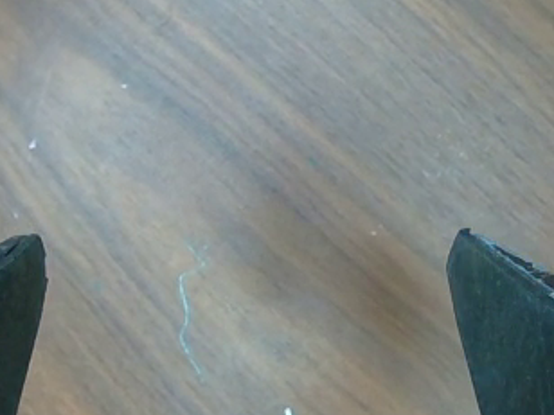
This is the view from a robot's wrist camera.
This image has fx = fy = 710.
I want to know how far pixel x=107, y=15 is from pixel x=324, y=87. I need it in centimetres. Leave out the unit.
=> 9.6
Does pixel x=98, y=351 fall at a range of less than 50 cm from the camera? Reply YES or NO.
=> YES
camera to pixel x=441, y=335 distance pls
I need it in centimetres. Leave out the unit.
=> 27.0
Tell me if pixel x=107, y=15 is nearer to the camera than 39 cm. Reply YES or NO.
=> YES
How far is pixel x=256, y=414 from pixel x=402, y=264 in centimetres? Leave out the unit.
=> 8.1
